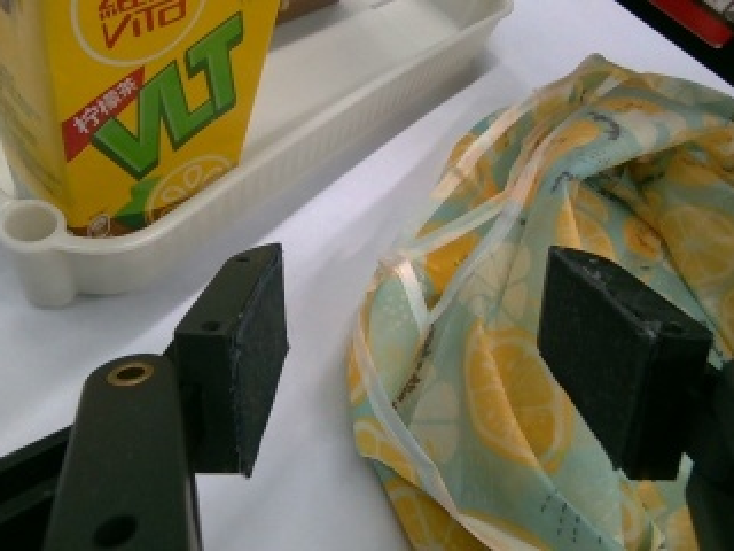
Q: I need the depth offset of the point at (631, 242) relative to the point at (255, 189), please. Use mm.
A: 105 millimeters
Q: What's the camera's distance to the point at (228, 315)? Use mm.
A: 75 millimeters
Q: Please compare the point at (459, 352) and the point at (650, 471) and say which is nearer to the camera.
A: the point at (650, 471)
